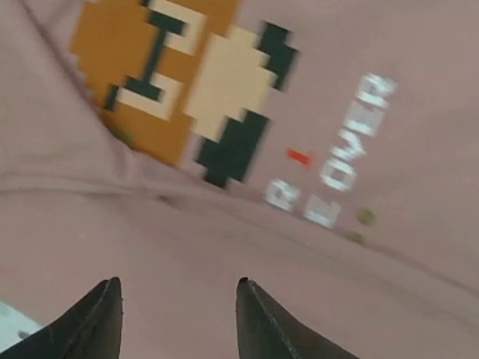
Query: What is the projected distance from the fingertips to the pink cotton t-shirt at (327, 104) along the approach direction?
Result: 12.3 centimeters
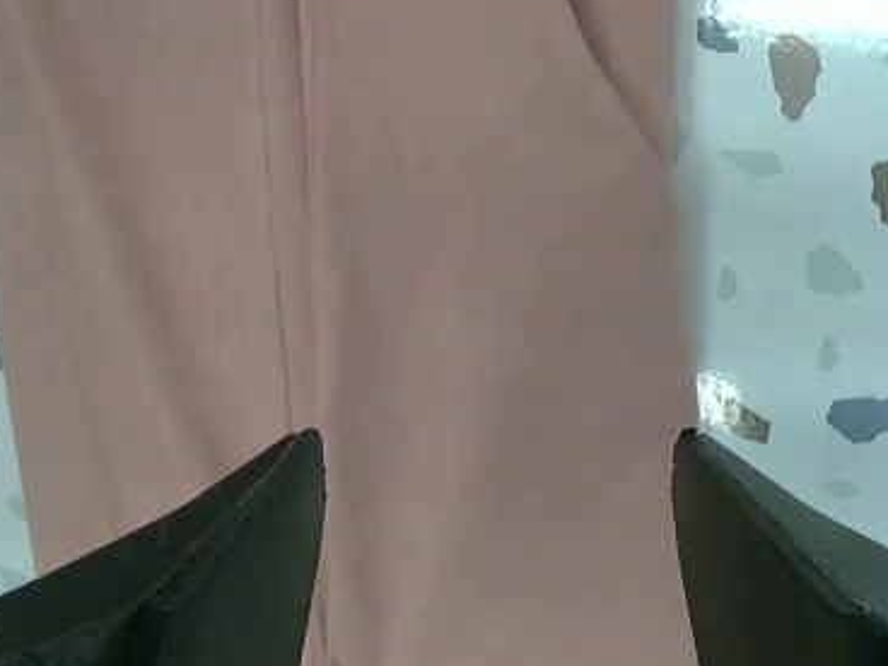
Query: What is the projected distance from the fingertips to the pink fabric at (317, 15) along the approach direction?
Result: 15.6 centimeters
